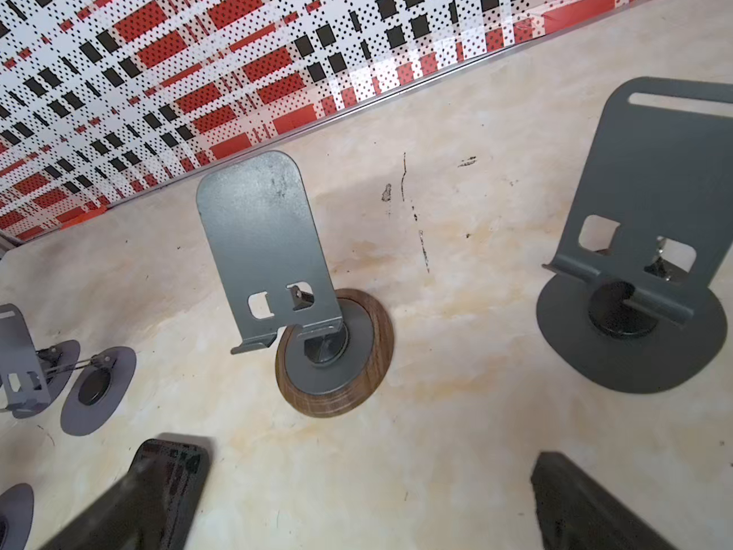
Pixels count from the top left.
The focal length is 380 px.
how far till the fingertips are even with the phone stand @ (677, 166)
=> 8.6cm
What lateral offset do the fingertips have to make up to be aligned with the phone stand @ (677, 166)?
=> 12.9cm right
